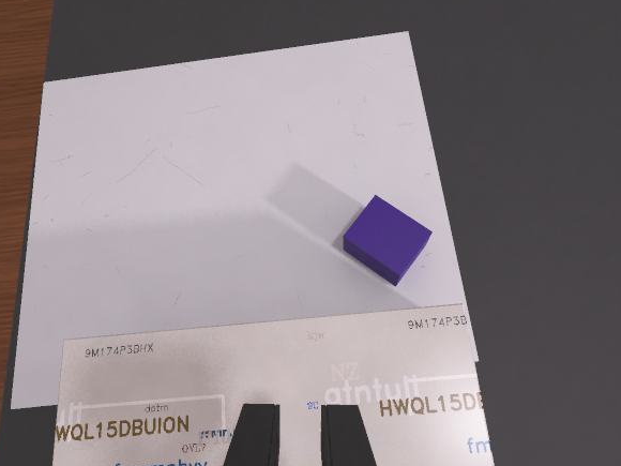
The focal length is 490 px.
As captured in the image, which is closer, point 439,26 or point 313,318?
point 313,318

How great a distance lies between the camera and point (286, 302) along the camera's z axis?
0.319m

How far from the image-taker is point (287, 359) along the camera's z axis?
0.819ft

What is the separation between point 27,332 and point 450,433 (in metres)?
0.271

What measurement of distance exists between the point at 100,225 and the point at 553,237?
307 millimetres

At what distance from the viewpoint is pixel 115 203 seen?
1.151 feet

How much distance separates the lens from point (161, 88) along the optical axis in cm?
38.1

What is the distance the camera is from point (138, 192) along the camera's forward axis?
352 millimetres

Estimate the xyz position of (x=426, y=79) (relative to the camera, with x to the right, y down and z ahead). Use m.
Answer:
(0.086, -0.114, 0.368)

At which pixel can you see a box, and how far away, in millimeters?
[299,365], 248 millimeters

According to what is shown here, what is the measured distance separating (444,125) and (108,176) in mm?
248

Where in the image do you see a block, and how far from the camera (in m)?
[385,240], 0.299 m

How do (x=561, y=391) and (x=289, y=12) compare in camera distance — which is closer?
(x=561, y=391)

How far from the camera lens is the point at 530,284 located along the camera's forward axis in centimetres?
31.4

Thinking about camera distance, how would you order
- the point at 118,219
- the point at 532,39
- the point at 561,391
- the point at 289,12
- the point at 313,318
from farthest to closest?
the point at 289,12, the point at 532,39, the point at 118,219, the point at 561,391, the point at 313,318

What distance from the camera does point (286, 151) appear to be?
0.355m

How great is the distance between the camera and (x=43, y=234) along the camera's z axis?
34.7 centimetres

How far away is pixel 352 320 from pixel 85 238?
206 millimetres

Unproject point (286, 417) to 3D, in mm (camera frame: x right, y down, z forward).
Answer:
(-12, 90, 241)
